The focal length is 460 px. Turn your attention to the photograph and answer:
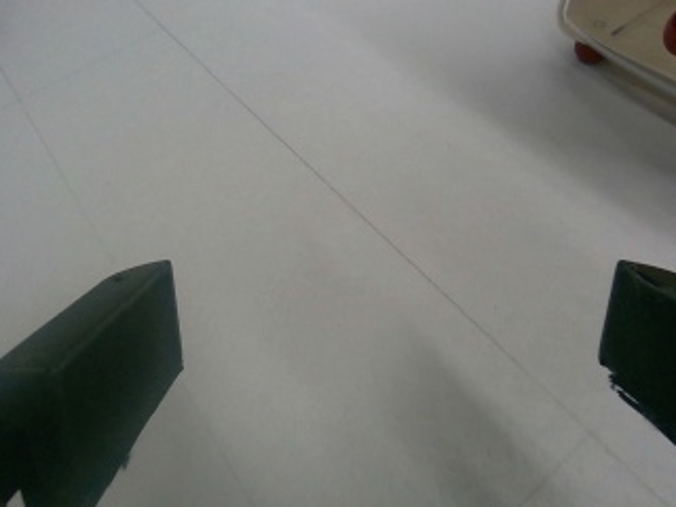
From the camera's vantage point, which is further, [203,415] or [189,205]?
[189,205]

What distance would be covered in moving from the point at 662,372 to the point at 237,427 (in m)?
0.120

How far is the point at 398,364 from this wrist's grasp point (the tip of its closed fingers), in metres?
0.053

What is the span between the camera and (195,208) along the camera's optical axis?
7.93 inches

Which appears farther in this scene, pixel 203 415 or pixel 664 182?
pixel 664 182

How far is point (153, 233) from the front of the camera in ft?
0.647

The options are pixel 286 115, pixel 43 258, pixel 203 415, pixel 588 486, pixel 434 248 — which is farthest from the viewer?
pixel 286 115

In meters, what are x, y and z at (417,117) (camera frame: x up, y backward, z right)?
(0.064, -0.214, 0.037)

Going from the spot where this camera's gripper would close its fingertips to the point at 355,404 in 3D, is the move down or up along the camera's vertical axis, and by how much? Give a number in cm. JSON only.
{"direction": "down", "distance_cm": 4.3}

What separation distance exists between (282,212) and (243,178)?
1.10 inches

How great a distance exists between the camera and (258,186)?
20.3 centimetres

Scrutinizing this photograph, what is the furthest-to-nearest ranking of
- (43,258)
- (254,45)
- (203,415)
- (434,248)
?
(254,45)
(43,258)
(434,248)
(203,415)

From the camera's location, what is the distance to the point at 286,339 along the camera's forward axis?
16.4cm

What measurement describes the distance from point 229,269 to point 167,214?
4.3 centimetres

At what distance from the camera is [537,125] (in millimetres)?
202

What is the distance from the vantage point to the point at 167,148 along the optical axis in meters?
0.223

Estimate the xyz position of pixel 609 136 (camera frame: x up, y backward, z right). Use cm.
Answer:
(5.1, -19.4, 11.7)

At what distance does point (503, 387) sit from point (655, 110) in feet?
0.482

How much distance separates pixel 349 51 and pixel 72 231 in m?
0.163

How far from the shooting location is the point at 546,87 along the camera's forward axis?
0.214 meters

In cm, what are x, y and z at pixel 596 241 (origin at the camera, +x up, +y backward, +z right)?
(0.4, -16.9, 9.7)

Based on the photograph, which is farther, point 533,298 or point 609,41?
point 609,41

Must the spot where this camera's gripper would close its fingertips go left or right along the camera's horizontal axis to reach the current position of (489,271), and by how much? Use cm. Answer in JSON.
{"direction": "right", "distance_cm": 4.4}

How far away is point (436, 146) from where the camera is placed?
0.665 feet

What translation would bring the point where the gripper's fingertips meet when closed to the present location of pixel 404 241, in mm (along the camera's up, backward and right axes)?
(11, -67, 15)

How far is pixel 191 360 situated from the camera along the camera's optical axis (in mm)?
165

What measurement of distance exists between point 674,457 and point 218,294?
0.157 metres
